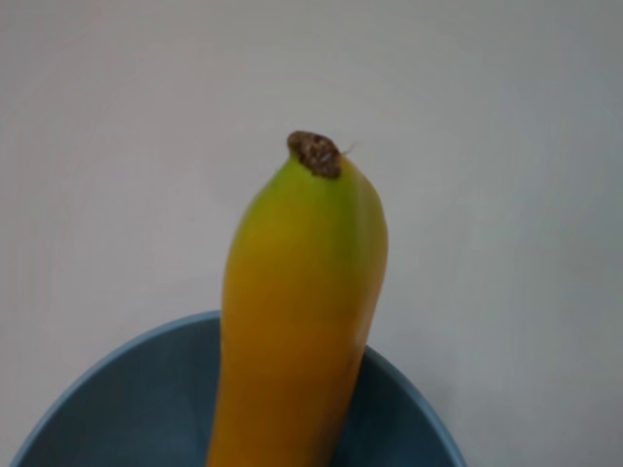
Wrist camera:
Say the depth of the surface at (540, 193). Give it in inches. The depth is 10.8 in.
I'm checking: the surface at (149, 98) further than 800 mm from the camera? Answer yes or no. No.
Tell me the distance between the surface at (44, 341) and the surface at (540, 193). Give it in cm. Roughly 25.2 cm.
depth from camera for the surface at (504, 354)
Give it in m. It's roughly 0.238 m from the lens.
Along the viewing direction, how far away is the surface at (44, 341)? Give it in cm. 29.8 cm or so.
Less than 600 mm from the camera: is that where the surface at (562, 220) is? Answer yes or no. Yes.
